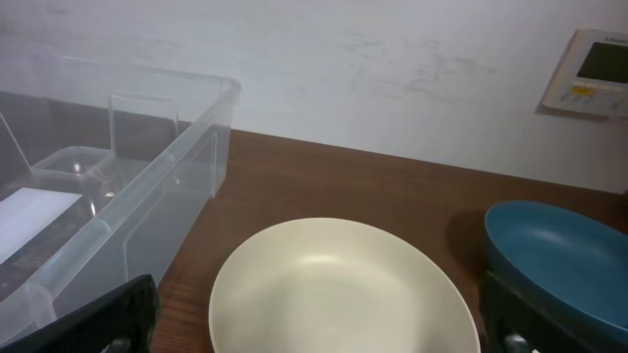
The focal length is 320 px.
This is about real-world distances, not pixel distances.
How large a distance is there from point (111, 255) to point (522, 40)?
614 millimetres

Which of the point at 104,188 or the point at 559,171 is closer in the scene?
the point at 104,188

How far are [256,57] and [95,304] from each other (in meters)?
0.552

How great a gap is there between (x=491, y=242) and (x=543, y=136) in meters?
0.358

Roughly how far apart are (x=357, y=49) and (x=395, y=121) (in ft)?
0.481

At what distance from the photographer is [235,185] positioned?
45.1 centimetres

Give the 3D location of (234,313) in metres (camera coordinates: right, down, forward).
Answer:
(-0.063, 0.112, 0.258)

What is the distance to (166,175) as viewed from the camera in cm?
22.3

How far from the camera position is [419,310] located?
291 millimetres

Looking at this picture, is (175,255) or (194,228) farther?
(194,228)

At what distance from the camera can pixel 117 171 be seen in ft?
1.458

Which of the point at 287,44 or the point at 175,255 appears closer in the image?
the point at 175,255

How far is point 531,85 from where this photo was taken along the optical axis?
0.533m

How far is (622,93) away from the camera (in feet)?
1.687

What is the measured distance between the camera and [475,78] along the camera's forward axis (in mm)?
539

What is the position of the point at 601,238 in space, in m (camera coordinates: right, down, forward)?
(0.353, 0.077, 0.384)

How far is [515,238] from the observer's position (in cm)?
40.3

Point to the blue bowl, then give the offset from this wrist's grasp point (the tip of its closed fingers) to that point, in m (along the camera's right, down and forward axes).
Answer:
(569,256), offset (0.325, 0.067, 0.301)
